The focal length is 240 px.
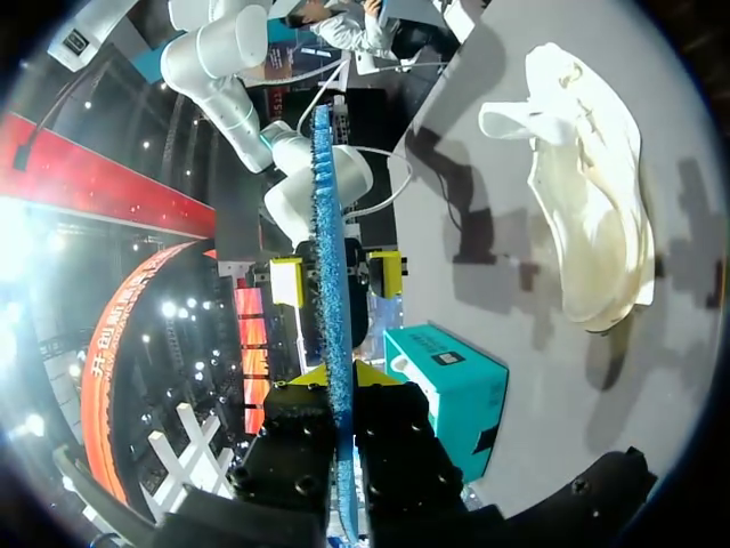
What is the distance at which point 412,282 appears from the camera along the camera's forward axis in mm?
810

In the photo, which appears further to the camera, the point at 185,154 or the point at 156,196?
the point at 185,154

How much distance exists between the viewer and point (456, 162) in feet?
1.428

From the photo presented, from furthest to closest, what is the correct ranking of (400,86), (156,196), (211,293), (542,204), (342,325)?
1. (211,293)
2. (156,196)
3. (400,86)
4. (542,204)
5. (342,325)

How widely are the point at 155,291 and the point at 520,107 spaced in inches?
218.60

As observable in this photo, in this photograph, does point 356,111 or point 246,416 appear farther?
point 246,416

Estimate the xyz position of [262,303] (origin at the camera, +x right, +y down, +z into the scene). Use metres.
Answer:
(-2.444, 0.816, 5.980)

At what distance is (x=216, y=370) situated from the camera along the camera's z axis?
5438 millimetres

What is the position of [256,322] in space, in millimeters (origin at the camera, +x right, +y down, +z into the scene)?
(-2651, 1338, 5928)

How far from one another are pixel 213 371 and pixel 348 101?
671.1cm

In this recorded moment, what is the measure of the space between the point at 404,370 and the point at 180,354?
5.750 meters

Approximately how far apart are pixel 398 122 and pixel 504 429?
2884mm

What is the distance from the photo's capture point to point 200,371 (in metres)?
4.775

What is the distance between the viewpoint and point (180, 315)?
14.367ft

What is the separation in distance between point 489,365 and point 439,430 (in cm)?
14.3

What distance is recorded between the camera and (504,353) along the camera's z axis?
0.342 metres

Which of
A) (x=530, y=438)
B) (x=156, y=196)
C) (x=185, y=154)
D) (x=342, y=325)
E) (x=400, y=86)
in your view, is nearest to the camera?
(x=342, y=325)

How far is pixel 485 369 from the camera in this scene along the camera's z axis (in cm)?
34.8

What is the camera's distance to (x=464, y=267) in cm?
46.9

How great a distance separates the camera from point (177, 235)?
425.7 centimetres

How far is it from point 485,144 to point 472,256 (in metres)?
0.216

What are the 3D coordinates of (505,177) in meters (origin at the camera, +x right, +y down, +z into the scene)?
(0.234, -0.147, 0.303)

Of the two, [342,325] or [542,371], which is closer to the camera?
[342,325]
